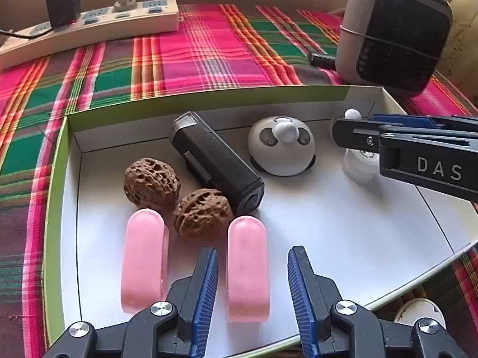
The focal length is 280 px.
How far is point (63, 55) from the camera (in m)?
0.25
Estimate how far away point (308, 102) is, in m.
0.20
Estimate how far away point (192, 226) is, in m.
0.13
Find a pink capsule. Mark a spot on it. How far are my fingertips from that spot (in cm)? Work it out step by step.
Where the fingertips would meet: at (251, 256), depth ≈ 13.1 cm
Pink capsule: at (247, 268), depth ≈ 11.4 cm
Forward = object depth − fingertip depth = 11.4 − 13.1 = -1.7 cm
Right of the fingertips ≈ -0.1 cm
Down from the fingertips ≈ 0.1 cm
Distance = √(forward² + right² + down²) = √((-1.7)² + (-0.1)² + 0.1²) = 1.7 cm
